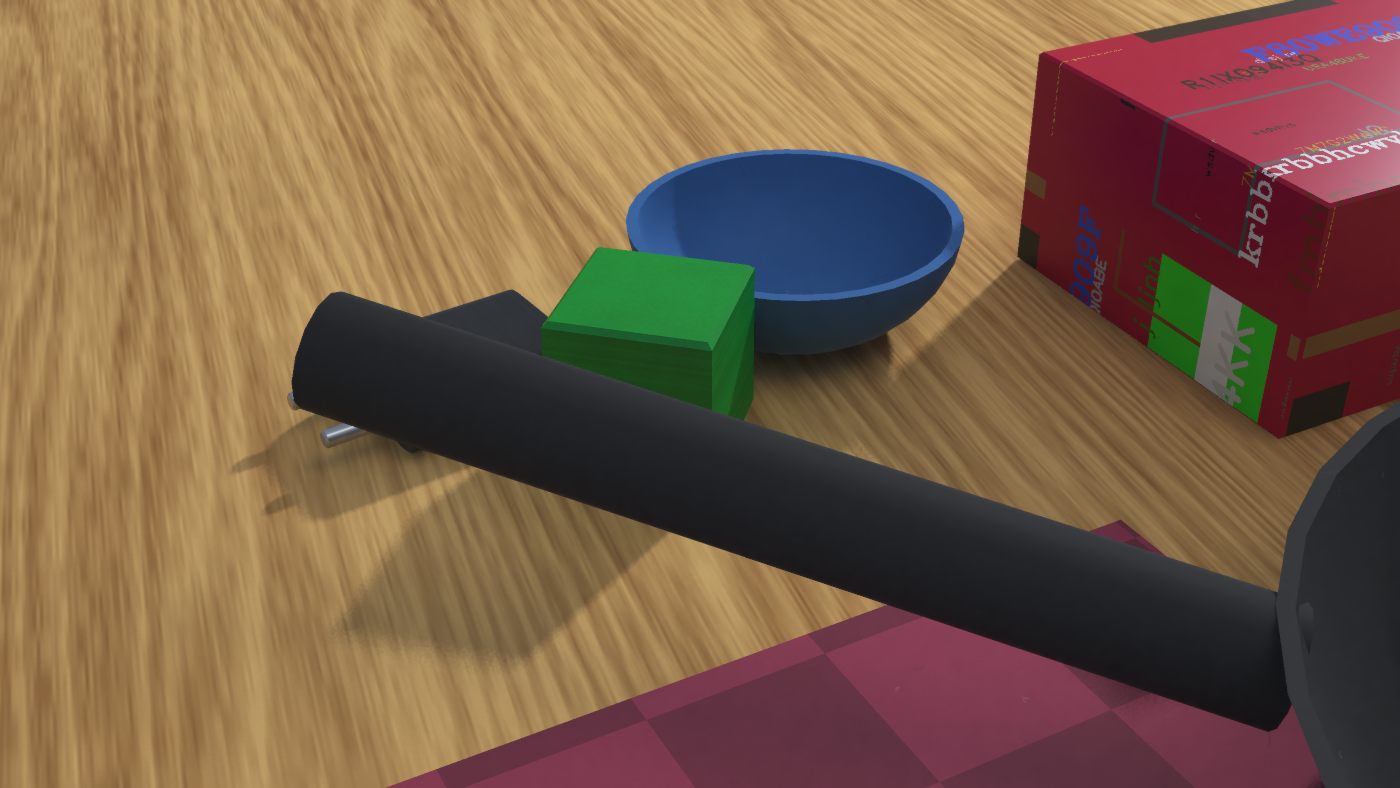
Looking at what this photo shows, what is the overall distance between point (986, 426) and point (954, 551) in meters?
0.13

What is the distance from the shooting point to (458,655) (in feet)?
1.06

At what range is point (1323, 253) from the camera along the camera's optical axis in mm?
359

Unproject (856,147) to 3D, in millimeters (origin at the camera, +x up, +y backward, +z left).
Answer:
(78, -527, -50)

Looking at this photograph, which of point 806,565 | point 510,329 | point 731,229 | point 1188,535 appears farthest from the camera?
point 731,229

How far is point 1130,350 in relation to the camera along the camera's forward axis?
0.42 meters

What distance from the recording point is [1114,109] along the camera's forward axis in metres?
0.41

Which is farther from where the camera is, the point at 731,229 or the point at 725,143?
the point at 725,143

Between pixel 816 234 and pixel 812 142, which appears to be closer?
pixel 816 234

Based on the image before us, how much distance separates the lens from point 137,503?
0.37 meters

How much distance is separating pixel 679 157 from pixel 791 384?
0.14 m

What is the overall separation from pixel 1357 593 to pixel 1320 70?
0.580ft

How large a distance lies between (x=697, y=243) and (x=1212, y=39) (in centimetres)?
14.6

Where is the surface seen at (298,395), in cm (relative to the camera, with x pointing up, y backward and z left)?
(0.0, -28.6, 6.9)

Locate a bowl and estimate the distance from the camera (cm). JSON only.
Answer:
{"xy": [808, 239], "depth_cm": 45.6}

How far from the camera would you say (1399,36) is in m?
0.44

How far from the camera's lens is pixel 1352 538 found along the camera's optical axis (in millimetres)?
294

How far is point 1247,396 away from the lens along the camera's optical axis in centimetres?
39.1
